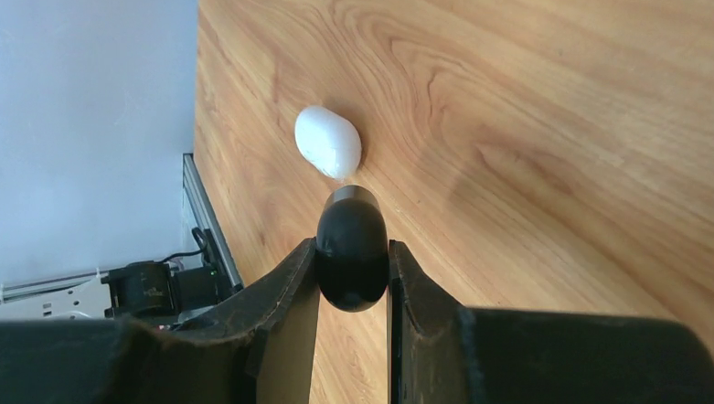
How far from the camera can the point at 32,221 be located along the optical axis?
0.739 meters

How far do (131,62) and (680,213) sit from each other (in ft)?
2.474

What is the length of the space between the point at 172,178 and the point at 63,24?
0.325 meters

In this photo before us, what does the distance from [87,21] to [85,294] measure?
0.404 m

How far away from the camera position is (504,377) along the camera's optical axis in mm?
30

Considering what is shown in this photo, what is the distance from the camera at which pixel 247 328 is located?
0.070 metres

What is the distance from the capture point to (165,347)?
44 mm

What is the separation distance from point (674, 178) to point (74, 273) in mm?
1029

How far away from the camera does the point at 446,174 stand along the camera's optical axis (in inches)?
7.61

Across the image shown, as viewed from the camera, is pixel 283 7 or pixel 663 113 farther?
pixel 283 7

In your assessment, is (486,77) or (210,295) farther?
(210,295)

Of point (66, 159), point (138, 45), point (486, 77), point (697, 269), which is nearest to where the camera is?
point (697, 269)

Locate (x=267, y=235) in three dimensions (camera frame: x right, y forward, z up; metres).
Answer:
(-0.097, 0.426, -0.036)

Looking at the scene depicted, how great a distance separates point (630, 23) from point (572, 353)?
0.131m

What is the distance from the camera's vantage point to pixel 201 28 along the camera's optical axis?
576 millimetres

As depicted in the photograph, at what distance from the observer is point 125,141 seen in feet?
2.389

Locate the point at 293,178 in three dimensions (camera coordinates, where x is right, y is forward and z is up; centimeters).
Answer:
(-5.6, 35.0, 2.1)

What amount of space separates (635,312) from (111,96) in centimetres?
77.6

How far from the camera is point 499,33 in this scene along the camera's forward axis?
15.9 centimetres

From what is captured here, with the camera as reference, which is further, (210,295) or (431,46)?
(210,295)

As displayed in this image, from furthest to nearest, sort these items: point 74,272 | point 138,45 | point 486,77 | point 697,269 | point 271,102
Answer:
point 74,272 → point 138,45 → point 271,102 → point 486,77 → point 697,269

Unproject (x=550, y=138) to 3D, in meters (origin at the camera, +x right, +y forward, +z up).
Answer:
(0.073, 0.146, 0.024)

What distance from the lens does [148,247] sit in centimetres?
89.9
